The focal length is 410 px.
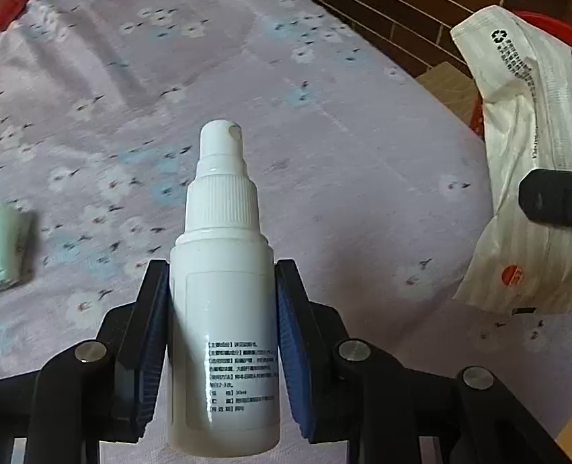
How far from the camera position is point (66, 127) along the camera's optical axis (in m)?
0.276

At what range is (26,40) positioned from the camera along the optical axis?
12.63 inches

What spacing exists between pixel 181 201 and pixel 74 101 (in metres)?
0.139

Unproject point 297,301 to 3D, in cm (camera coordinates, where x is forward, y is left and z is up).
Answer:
(10.1, -0.3, -1.7)

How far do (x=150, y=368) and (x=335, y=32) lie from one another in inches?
12.86

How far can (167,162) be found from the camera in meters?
0.263

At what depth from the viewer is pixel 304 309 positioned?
0.098 m

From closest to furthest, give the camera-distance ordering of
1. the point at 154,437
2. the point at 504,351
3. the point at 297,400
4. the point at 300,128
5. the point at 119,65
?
the point at 297,400 → the point at 154,437 → the point at 504,351 → the point at 300,128 → the point at 119,65

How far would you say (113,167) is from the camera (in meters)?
0.260

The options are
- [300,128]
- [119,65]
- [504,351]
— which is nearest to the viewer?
[504,351]

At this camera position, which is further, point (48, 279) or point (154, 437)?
point (48, 279)

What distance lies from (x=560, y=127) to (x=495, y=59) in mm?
34

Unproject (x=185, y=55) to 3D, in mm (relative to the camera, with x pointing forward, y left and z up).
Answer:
(316, 83, 147)

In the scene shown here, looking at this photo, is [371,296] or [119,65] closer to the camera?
[371,296]

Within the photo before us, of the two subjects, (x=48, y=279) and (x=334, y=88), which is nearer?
(x=48, y=279)

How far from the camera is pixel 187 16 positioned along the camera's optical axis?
0.344 m

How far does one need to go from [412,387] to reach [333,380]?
0.017m

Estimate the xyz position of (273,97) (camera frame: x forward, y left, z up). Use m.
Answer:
(0.292, 0.008, 0.098)

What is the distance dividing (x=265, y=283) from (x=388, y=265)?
0.469 ft

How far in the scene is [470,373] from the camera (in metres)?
0.076

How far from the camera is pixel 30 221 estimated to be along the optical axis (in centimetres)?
23.7

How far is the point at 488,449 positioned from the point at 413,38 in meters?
0.816

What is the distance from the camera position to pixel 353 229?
0.244 m
